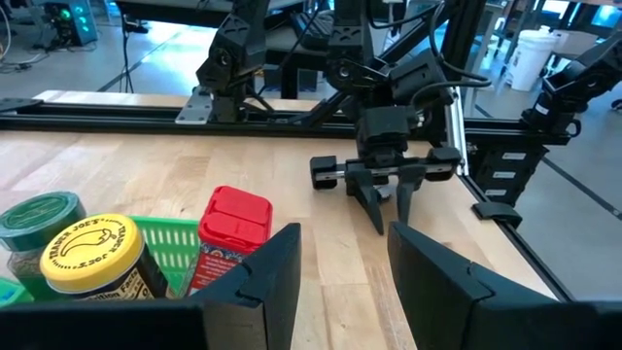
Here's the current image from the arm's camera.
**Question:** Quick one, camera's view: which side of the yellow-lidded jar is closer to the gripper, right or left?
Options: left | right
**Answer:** right

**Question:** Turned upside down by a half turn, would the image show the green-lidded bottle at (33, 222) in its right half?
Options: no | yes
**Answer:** yes

